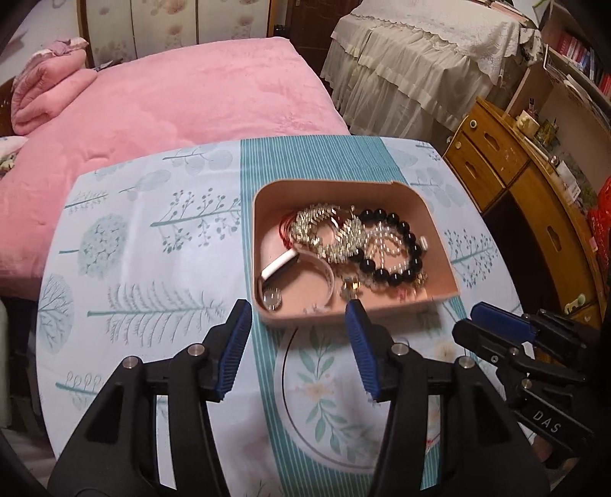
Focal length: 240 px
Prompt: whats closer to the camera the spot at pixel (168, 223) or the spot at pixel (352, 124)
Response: spot at pixel (168, 223)

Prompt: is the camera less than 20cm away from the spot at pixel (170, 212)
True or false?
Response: false

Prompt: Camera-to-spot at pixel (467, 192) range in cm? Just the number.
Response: 77.9

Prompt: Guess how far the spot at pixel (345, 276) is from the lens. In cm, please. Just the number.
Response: 21.8

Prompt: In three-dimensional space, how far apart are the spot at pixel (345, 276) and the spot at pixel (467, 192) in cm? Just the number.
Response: 89.2

